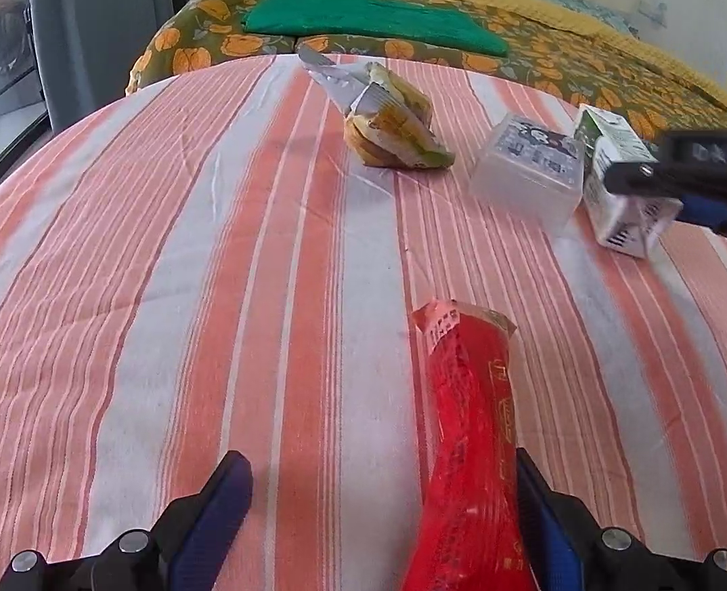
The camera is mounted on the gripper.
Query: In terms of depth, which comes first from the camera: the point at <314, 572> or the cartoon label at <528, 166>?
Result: The point at <314, 572>
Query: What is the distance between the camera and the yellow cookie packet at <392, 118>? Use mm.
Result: 183 millimetres
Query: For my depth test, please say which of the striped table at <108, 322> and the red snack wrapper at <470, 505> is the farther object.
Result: The striped table
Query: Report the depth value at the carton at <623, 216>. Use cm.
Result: 19.5 centimetres
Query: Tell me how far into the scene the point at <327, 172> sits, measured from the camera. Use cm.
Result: 22.4 centimetres
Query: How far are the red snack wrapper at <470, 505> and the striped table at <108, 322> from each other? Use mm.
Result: 147 millimetres
